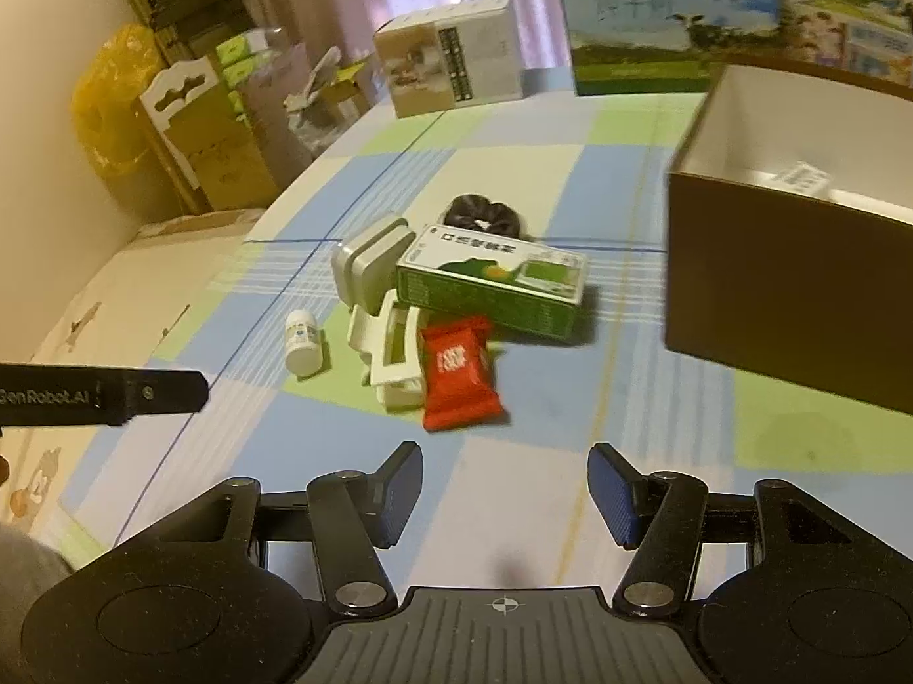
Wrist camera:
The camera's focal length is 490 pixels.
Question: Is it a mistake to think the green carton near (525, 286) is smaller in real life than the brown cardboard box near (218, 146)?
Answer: No.

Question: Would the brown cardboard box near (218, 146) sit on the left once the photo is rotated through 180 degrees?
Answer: No.

